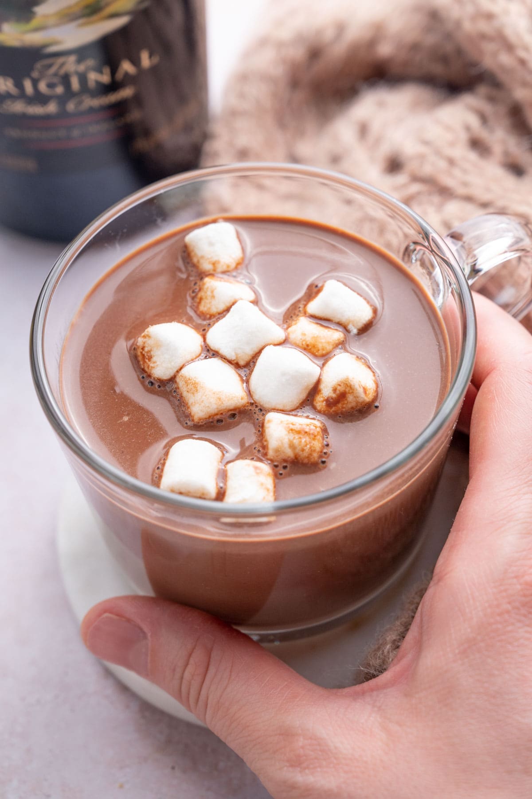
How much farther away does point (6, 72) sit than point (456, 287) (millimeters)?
40 mm.
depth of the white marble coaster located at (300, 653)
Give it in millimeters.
286 mm.
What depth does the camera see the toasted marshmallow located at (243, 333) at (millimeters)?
265 mm.
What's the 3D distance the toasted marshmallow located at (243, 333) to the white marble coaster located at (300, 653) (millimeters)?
79 mm.
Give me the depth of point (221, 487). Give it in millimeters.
247 mm.
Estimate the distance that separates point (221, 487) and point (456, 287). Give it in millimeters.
68 mm.
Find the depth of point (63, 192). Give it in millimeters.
341 mm.
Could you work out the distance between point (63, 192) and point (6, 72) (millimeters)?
45 mm.
